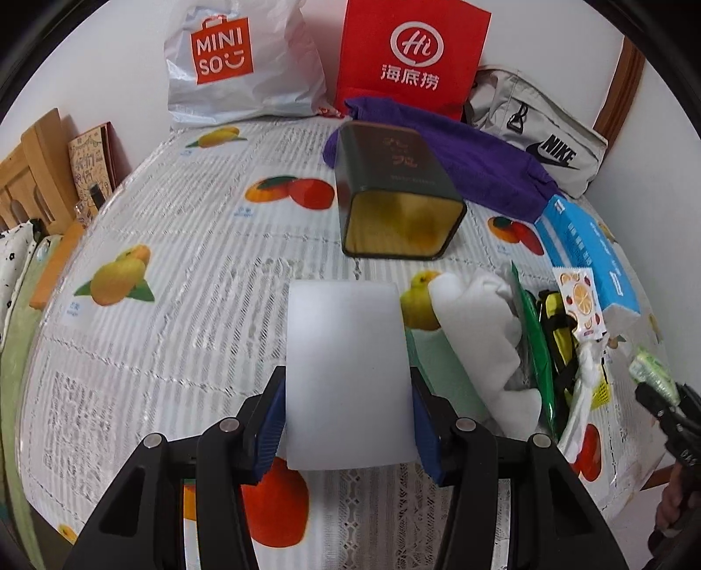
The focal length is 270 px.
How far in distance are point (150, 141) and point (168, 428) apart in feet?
2.193

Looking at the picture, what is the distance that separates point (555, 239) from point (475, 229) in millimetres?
109

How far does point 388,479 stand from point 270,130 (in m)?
0.403

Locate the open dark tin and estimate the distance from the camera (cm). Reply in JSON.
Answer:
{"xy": [396, 199], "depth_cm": 15.4}

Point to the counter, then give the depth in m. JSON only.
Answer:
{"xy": [175, 280], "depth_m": 0.166}

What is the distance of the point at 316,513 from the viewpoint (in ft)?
0.346

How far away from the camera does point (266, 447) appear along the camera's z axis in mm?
74

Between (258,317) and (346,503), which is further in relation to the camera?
(258,317)

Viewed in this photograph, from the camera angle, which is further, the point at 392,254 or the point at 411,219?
the point at 392,254

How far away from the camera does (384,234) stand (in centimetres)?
18.1

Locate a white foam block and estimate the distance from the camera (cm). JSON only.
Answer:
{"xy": [346, 372], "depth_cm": 9.9}

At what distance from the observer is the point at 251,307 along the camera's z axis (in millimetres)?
164

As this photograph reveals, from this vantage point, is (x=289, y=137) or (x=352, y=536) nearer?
(x=352, y=536)

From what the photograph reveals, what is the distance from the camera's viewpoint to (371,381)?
99 millimetres

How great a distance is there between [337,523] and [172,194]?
30.5 cm

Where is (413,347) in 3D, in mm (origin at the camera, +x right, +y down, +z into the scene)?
(42, 27, 162)

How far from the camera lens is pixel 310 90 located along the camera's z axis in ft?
1.009

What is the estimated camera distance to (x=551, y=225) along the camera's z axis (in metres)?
0.238

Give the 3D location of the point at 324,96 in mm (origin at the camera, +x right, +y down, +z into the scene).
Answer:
(-36, -345, 349)

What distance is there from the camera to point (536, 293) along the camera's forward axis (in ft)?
0.686
